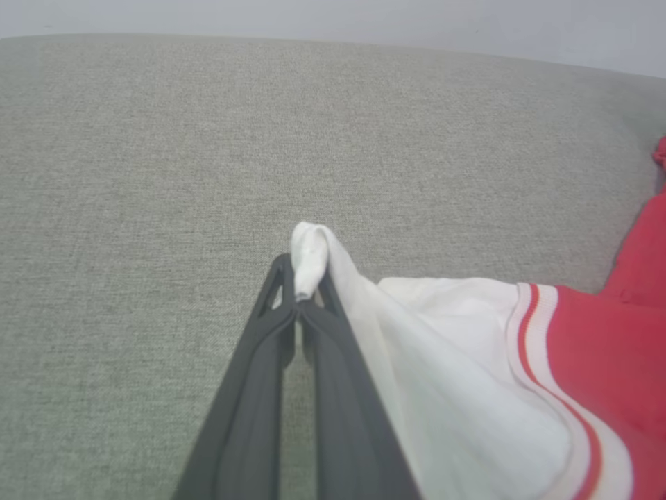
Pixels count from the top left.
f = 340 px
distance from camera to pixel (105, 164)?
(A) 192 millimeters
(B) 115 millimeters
A

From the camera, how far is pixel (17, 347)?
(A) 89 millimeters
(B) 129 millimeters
B

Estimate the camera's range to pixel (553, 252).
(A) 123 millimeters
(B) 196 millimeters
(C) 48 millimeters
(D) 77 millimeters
B

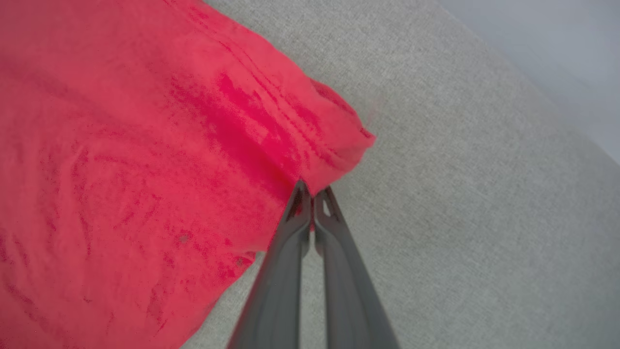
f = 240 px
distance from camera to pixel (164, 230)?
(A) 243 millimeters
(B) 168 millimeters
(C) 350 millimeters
B

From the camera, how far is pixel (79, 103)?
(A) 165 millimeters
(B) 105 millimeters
A

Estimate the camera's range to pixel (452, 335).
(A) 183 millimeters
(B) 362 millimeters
A

